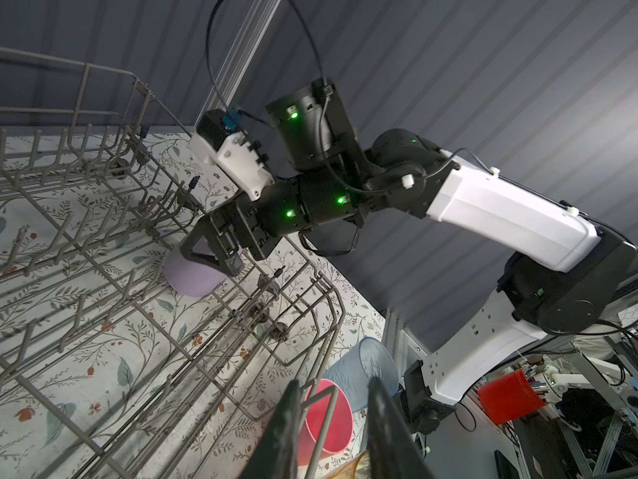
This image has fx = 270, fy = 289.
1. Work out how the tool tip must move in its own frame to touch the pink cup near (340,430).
Right 0.009 m, then down 0.286 m, then forward 0.149 m
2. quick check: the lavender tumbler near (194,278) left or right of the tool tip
left
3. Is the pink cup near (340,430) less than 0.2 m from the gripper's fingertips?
Nope
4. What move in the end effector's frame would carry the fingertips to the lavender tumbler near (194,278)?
Left 0.185 m, then down 0.116 m, then forward 0.233 m
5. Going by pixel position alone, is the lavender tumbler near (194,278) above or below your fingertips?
Above
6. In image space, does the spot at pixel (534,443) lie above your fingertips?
Nope
